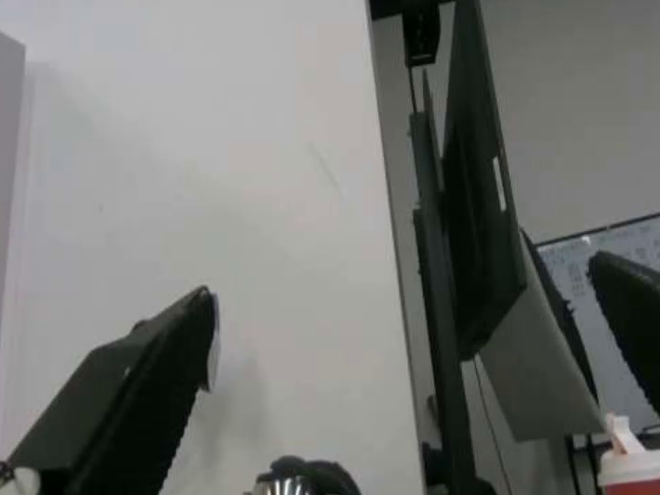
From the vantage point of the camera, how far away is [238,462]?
0.881 metres

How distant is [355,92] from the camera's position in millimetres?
998

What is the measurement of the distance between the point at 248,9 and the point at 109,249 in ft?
1.722

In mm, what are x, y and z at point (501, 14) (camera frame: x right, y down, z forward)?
(1279, -1306, 3298)

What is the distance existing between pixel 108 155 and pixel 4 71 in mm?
296

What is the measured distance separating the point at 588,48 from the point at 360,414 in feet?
10.317

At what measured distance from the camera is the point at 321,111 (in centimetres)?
100.5

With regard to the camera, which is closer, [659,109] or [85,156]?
[85,156]

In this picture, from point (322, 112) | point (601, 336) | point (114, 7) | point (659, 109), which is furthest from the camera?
point (659, 109)

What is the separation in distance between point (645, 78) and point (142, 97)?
3273 mm

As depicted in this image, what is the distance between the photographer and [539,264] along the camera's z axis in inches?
68.48

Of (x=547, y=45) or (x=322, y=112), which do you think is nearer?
(x=322, y=112)

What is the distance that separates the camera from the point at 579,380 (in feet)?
5.193

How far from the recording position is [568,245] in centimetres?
253.9

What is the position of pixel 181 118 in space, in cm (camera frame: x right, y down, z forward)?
(-34.1, -22.3, 106.9)

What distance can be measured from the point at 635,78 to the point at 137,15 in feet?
10.497

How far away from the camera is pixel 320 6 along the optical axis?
1.063 m

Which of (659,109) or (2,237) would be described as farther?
(659,109)

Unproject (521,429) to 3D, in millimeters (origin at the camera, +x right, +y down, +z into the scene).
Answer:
(830, 596, 1925)

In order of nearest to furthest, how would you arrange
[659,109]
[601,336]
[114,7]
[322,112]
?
[322,112], [114,7], [601,336], [659,109]

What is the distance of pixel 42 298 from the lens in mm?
1039

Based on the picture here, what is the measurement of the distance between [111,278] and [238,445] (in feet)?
1.320

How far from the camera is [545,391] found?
5.673 ft
